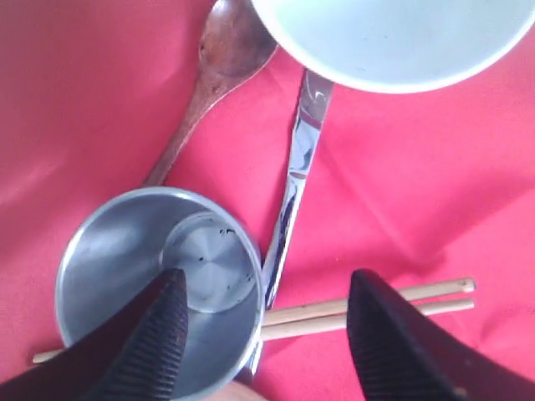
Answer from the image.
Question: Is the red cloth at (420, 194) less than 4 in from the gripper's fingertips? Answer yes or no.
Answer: No

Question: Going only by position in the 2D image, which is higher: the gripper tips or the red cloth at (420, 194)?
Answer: The red cloth at (420, 194)

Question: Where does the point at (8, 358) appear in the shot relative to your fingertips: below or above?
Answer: Below

